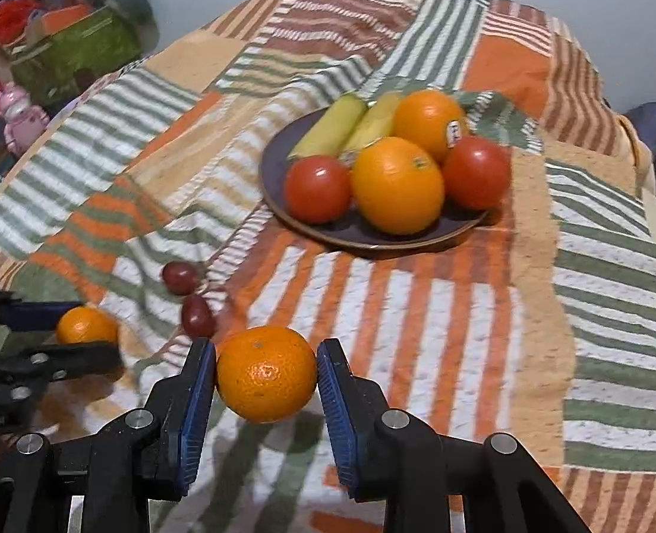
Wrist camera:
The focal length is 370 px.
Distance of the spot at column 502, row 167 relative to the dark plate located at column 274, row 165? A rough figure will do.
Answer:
17 centimetres.
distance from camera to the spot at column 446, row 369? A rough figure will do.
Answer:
18 centimetres.
